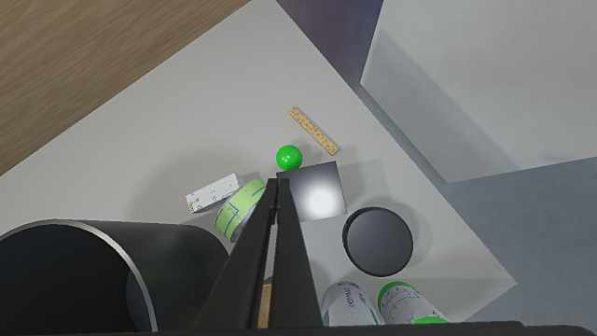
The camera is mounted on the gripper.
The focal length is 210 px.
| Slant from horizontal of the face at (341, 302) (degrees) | 90 |
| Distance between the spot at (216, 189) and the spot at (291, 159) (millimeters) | 119 |
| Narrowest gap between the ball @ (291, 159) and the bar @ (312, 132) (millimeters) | 33 |
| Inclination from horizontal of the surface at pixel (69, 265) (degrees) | 83 |
